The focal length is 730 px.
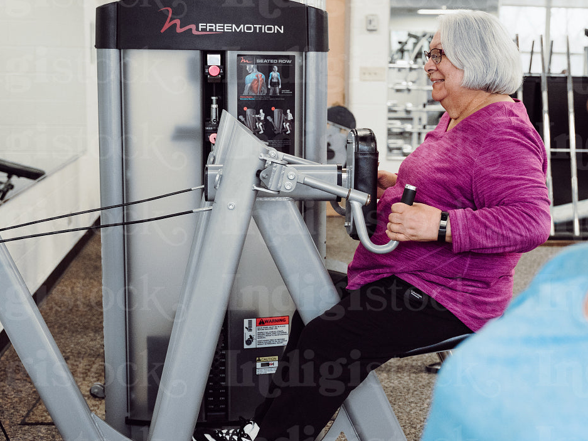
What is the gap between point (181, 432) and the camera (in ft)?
5.95

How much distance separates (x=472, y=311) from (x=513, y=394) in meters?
1.11

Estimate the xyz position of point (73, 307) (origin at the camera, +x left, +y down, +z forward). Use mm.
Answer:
(1149, 455, 3982)

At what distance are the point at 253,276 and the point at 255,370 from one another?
1.04 feet

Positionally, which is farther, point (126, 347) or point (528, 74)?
point (528, 74)

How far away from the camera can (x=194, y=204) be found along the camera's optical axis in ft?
7.98

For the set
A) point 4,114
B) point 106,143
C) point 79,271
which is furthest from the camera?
point 79,271

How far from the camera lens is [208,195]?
172 cm

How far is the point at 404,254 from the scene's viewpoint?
174cm

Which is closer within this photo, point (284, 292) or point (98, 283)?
point (284, 292)

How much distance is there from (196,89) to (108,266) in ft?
2.06

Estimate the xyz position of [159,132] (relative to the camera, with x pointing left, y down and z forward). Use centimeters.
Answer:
(42, -28, 236)

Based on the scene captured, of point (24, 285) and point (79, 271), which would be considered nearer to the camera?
point (24, 285)

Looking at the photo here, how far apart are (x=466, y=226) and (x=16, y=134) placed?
10.3 ft

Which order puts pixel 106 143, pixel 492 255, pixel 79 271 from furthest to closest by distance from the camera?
pixel 79 271
pixel 106 143
pixel 492 255

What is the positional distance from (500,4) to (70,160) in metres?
3.80

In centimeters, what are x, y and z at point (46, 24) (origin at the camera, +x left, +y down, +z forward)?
(153, -122, 466)

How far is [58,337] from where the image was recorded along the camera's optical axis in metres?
3.52

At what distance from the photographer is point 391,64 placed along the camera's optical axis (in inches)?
247

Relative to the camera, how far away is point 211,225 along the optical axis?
172cm

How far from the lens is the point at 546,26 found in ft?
20.5

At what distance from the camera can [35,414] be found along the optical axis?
107 inches

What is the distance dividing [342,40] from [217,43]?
4192 millimetres
